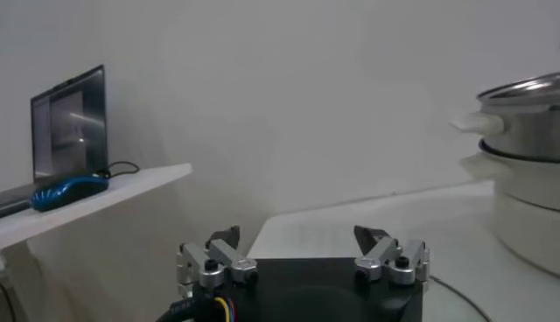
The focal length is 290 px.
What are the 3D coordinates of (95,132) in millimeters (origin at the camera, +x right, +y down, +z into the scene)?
(-428, -77, 665)

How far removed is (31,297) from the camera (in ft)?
2.431

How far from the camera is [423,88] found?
646 mm

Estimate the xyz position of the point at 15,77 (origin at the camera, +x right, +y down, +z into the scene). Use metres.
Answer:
(-0.802, -0.267, 0.868)

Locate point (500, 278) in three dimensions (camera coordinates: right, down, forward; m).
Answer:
(0.279, 0.142, 0.361)

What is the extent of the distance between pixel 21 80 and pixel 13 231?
0.812 m

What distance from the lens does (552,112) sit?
29.1 centimetres

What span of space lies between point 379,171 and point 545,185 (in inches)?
15.63

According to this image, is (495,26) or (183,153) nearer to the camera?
(495,26)

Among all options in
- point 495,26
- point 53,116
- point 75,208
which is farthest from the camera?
point 53,116

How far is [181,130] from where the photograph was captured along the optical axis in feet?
2.588

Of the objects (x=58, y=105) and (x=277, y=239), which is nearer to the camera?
(x=277, y=239)

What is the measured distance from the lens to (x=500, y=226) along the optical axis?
405 mm

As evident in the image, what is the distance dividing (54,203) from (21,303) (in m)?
0.596

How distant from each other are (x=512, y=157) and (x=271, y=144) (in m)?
0.506

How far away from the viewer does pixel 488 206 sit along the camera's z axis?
0.547m

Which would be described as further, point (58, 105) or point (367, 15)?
point (58, 105)

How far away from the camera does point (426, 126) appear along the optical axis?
66.3 centimetres

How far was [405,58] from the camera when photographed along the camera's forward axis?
25.12 inches

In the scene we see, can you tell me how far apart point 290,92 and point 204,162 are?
30.4 centimetres

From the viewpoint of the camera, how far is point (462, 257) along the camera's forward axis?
16.57 inches

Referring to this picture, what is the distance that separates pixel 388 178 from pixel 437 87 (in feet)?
0.760

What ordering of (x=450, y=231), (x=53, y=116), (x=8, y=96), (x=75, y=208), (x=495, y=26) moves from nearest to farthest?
(x=75, y=208)
(x=450, y=231)
(x=495, y=26)
(x=53, y=116)
(x=8, y=96)
